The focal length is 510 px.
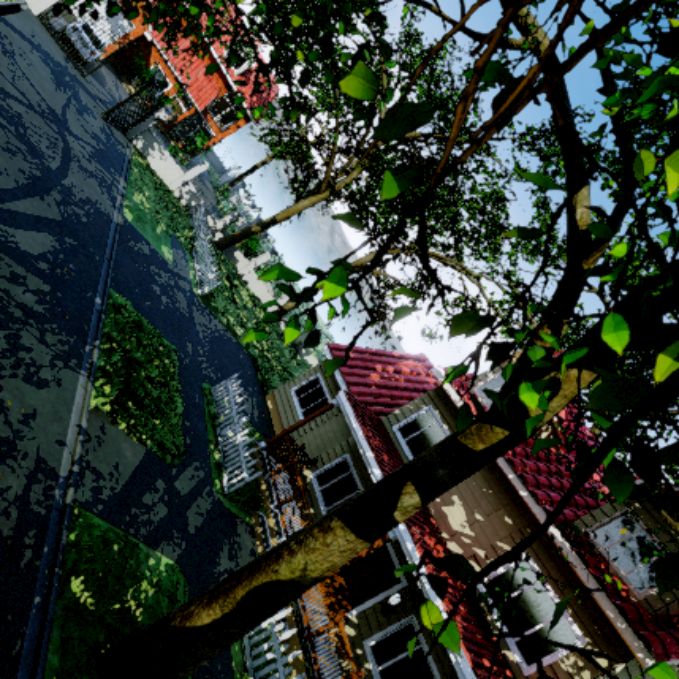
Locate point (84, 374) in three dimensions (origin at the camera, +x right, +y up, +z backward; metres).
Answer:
(-5.07, -0.66, -9.82)

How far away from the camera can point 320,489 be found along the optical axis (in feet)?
52.3

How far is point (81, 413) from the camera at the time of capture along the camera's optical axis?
9.07 m

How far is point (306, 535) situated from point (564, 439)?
10.8 meters

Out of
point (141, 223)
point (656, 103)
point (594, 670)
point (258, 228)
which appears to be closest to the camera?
point (656, 103)

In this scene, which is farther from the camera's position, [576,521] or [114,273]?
[114,273]

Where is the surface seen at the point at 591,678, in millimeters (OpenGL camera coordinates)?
(4728, -6364, -10476)

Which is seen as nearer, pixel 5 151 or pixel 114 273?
pixel 5 151

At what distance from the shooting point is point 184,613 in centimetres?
691

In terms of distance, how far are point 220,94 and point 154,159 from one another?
14.4 meters

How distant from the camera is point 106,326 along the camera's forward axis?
1141 centimetres

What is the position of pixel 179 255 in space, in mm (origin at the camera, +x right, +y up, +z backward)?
(-6842, 3628, -20931)

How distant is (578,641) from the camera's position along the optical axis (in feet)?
35.8

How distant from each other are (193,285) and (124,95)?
17280 mm

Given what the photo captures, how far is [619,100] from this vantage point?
3190 millimetres

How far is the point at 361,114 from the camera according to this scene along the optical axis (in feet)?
15.6

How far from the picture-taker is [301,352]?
1396 inches

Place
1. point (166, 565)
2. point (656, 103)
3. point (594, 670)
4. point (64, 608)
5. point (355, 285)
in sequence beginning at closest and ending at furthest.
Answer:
point (355, 285) < point (656, 103) < point (64, 608) < point (166, 565) < point (594, 670)

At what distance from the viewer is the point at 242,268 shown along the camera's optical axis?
30.5 meters

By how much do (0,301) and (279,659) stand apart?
799 centimetres

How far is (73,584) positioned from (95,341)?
5409mm

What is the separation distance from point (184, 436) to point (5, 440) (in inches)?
211
